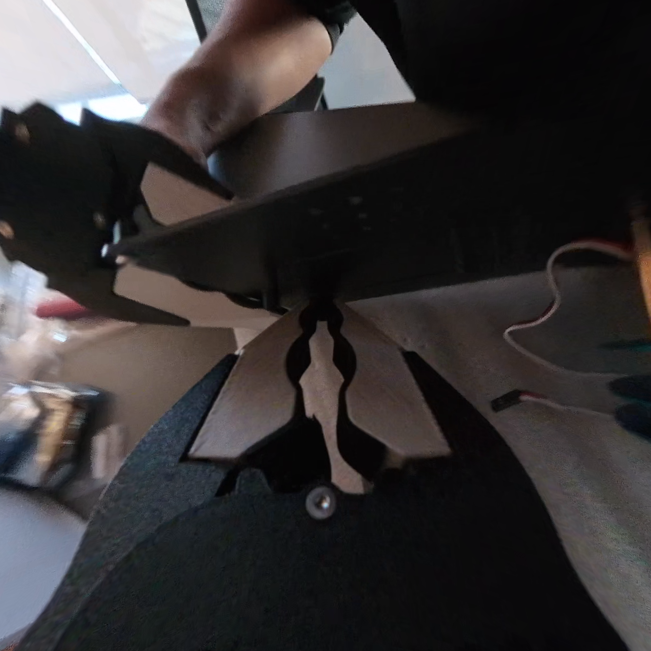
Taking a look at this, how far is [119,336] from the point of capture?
0.247 metres

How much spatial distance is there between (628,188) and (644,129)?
0.073 feet

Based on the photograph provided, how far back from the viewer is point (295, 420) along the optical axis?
0.234 ft

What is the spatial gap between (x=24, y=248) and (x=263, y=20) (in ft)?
0.929

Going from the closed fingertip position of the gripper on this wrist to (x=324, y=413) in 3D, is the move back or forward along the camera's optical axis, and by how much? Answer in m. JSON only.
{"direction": "forward", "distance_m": 0.020}

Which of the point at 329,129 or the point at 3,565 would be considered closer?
the point at 3,565

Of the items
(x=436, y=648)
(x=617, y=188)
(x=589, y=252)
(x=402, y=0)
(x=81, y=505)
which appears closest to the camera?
(x=436, y=648)

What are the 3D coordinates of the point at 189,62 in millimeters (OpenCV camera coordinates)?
(-111, -214, 222)

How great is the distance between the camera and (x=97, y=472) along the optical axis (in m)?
0.211

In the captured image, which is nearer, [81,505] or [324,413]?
[324,413]

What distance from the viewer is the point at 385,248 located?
0.087m

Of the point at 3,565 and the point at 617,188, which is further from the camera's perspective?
the point at 3,565

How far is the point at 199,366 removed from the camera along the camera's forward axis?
0.214 metres

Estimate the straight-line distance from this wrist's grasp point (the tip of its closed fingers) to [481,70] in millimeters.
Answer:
188

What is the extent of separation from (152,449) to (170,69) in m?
2.598

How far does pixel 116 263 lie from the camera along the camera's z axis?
14.2 cm

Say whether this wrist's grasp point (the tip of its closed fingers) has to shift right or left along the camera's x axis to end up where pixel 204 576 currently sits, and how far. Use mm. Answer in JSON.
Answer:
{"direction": "left", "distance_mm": 19}

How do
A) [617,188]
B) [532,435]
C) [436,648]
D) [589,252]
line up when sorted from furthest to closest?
[532,435] > [589,252] > [617,188] > [436,648]

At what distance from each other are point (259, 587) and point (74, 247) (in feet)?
0.538

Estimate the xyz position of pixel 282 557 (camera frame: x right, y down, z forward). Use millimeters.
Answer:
(-7, 38, 45)

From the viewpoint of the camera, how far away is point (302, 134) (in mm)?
248

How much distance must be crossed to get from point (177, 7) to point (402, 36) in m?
2.255

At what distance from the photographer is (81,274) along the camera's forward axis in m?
0.138

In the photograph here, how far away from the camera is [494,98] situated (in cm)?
19.3

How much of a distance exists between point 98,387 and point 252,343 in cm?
22.4

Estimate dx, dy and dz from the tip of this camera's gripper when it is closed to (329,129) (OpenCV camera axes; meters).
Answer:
(0.003, -0.158, 0.088)

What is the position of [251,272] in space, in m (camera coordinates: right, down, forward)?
(-0.027, -0.020, 0.101)
